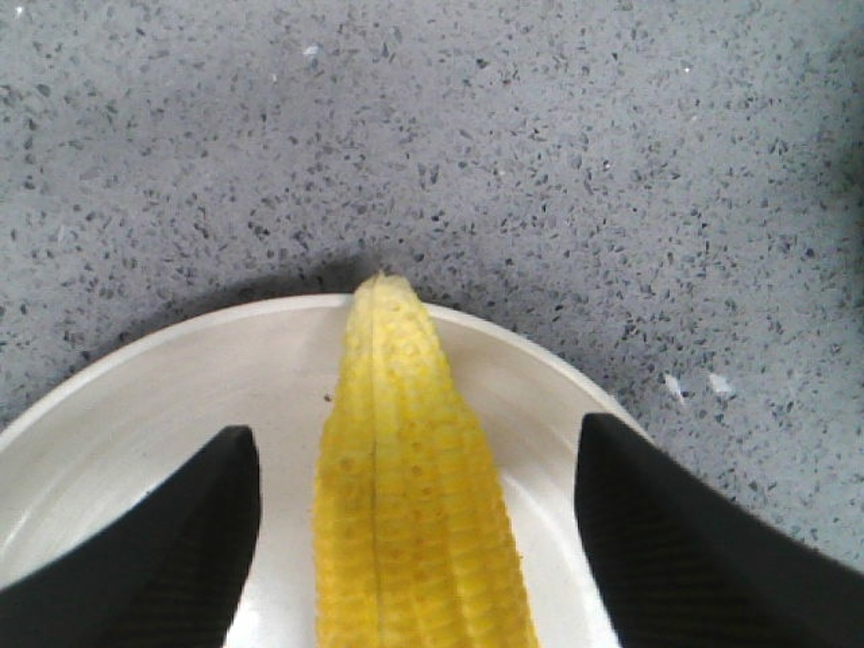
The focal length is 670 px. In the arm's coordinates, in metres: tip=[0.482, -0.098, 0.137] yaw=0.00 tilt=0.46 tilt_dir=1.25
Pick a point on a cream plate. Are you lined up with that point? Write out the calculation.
Cream plate: at (85, 452)
Spot straight below the gripper: (412, 460)
Error right in the picture ≈ -0.070 m
Error up in the picture ≈ -0.005 m
Picture right, in the arm's axes = (cos(yaw), sin(yaw)) = (cos(0.00), sin(0.00)) = (1.000, 0.000)
Picture up, in the arm's axes = (-sin(yaw), cos(yaw)) = (0.000, 1.000)
Move = error right × picture right + error up × picture up = -0.070 × (1.000, 0.000) + (-0.005) × (0.000, 1.000) = (-0.070, -0.005) m
New position = tip + move = (0.482, -0.098) + (-0.070, -0.005) = (0.412, -0.103) m
Distance to move = √((-0.070)² + (-0.005)²) = 0.070 m
Lined up (within 0.02 m)? 0.070 ≥ 0.02, so no
